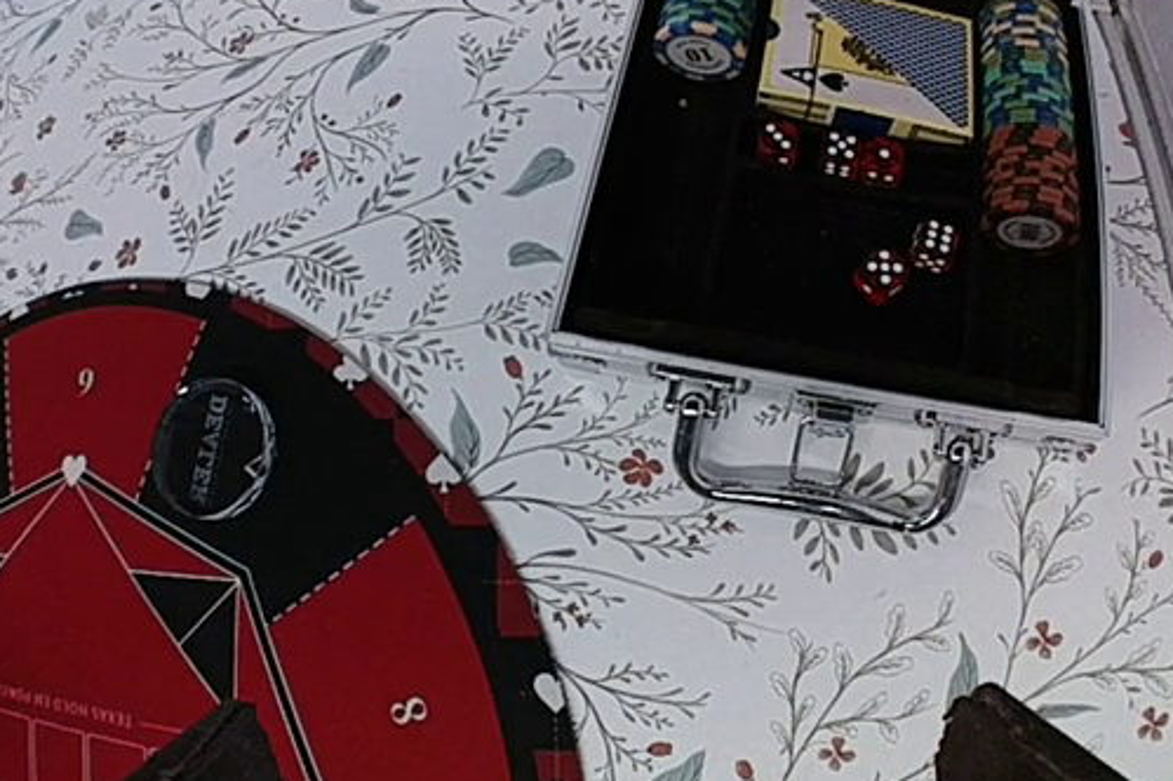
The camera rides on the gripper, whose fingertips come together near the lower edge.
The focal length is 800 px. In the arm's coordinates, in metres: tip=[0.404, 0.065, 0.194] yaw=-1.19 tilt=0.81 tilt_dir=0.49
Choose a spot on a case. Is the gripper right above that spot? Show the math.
Case: pixel (706, 283)
Going straight down, the gripper lands at: (672, 670)
Gap right in the picture ≈ 0.020 m
Gap up in the picture ≈ 0.134 m
Picture right, in the arm's axes = (cos(yaw), sin(yaw)) = (cos(-1.19), sin(-1.19)) = (0.372, -0.928)
Picture up, in the arm's axes = (-sin(yaw), cos(yaw)) = (0.928, 0.372)
Move = gap right * picture right + gap up * picture up = 0.020 * (0.372, -0.928) + 0.134 * (0.928, 0.372) = (0.132, 0.031) m
Target = tip + move = (0.404, 0.065) + (0.132, 0.031) = (0.536, 0.096) m
Length of the move = sqrt(0.132^2 + 0.031^2) = 0.136 m
Lined up (within 0.02 m)? 0.136 >= 0.02, so no
